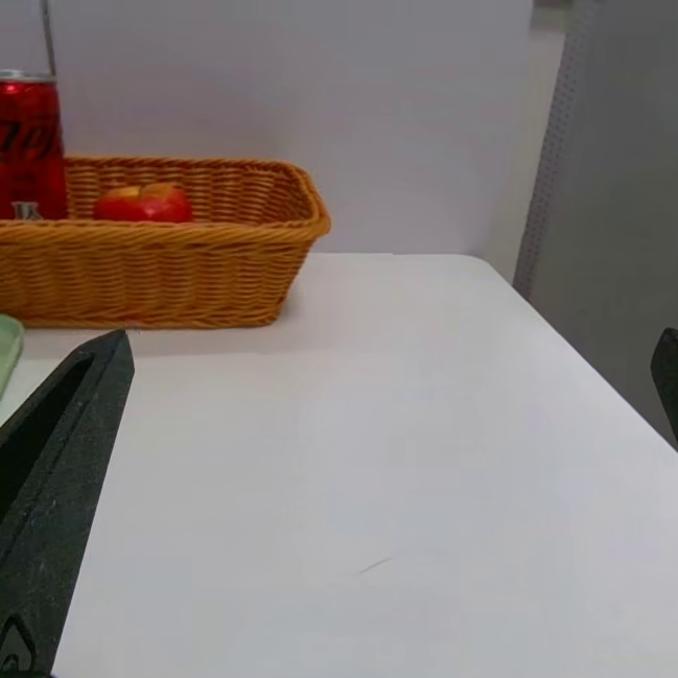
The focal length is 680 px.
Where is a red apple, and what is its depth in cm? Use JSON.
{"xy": [152, 202], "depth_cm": 49.8}
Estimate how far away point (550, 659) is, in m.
0.274
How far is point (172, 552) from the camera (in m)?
0.310
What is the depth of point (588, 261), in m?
0.990
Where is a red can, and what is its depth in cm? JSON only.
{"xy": [17, 102], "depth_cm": 45.3}
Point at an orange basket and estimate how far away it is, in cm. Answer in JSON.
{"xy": [68, 273], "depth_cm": 45.1}
